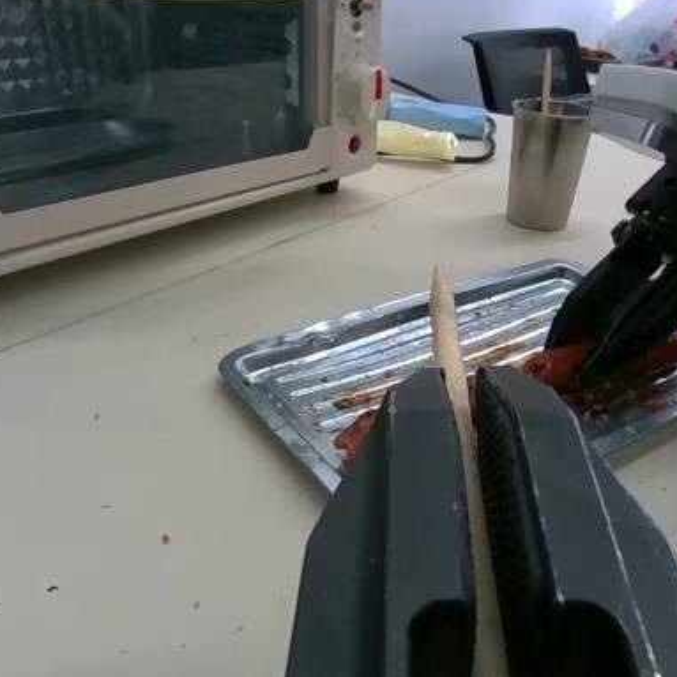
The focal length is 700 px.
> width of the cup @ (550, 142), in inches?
~2.0 inches
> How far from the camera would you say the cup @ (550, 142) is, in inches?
~19.6 inches
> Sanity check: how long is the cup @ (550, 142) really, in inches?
~4.0 inches
